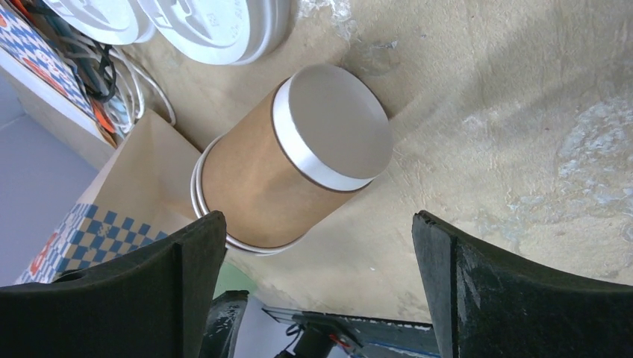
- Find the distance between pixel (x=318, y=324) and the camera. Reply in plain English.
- Relative to the camera, pixel (x=318, y=324) sits at a depth of 60.4 centimeters.
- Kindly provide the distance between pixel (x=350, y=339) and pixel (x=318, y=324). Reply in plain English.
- distance from pixel (x=350, y=339) to pixel (x=318, y=324) is roughly 7.2 centimeters
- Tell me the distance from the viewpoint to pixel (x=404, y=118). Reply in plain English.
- The camera is separated from pixel (x=404, y=118) by 17.3 centimeters.
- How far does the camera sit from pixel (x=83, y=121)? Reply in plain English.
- The z-distance from the camera to pixel (x=83, y=121) is 45.3 centimeters.
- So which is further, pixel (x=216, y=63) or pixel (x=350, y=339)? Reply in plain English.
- Of pixel (x=216, y=63) and pixel (x=350, y=339), the one farther from the camera is pixel (x=350, y=339).
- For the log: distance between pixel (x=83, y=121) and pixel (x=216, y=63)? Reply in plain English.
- The distance from pixel (x=83, y=121) to pixel (x=216, y=63) is 38.7 centimeters.
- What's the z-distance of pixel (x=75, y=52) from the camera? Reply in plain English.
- The distance from the camera to pixel (x=75, y=52) is 28.1 centimeters.
